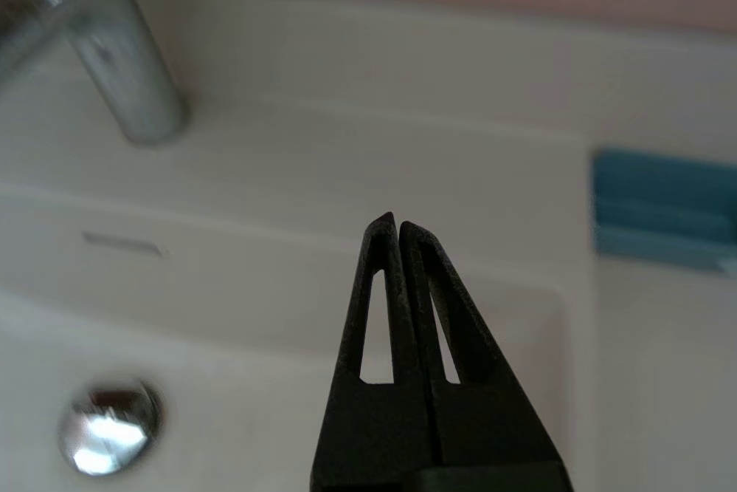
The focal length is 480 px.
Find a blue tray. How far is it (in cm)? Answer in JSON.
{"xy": [682, 210], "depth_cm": 32.3}
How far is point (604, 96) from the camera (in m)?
0.284
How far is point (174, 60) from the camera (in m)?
0.336
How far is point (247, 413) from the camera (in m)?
0.338
